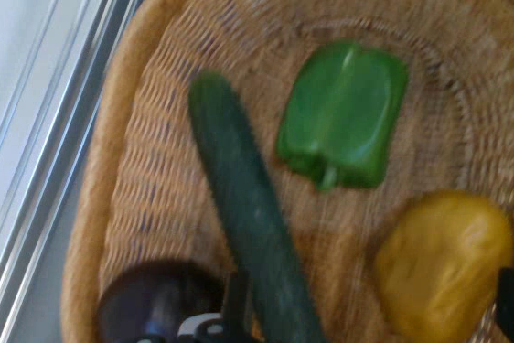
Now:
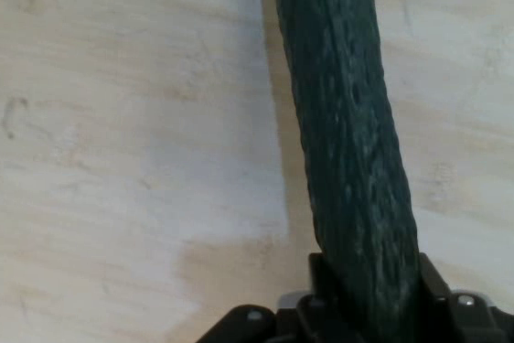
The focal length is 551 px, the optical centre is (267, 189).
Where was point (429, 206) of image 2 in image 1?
out of view
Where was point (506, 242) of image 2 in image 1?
out of view
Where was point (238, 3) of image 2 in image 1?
out of view
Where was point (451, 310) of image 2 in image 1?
on the gripper
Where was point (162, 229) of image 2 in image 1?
out of view
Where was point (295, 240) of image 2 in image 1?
out of view
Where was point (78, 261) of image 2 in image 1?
out of view
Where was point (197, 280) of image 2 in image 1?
out of view
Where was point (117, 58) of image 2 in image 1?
out of view
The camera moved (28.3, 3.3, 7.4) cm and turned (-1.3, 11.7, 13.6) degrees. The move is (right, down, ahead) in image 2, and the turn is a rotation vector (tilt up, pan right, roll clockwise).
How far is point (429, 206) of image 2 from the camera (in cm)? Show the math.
In image 1: out of view, so can't triangulate
Depth ≈ 25.4 cm
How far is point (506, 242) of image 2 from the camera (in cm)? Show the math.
In image 1: out of view, so can't triangulate
Depth ≈ 25.0 cm
